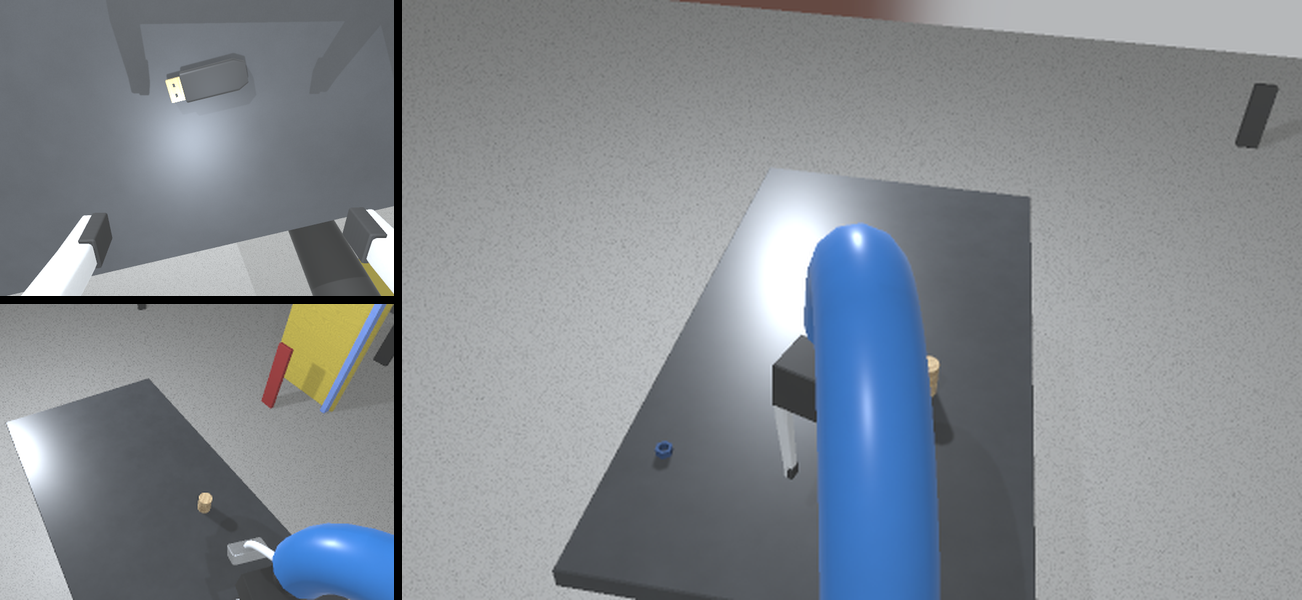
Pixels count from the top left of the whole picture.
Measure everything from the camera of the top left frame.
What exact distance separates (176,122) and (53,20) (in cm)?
9.1

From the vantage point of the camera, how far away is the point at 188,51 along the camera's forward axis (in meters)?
0.161

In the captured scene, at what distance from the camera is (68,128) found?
7.26 inches

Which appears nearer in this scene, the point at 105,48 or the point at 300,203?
the point at 105,48

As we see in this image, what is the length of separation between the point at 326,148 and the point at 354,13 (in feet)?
0.267

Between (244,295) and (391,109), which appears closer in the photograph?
(391,109)

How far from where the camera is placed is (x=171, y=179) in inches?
7.86

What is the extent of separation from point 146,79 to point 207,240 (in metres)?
0.136

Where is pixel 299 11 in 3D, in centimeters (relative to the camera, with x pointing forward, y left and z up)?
(15.0, -5.6, 7.4)

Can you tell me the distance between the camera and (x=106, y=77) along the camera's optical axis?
16.9 centimetres

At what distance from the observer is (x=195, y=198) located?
0.206 meters

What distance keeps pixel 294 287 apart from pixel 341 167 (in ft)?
5.552

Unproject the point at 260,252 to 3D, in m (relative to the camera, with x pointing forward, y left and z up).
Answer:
(1.496, -0.345, -0.562)

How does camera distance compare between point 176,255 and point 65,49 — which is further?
point 176,255

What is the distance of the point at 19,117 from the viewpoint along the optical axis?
7.16 inches

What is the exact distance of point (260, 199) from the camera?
0.673 feet

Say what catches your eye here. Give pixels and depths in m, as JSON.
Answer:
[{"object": "plug", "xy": [208, 80], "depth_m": 0.161}]

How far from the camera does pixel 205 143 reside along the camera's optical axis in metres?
0.186
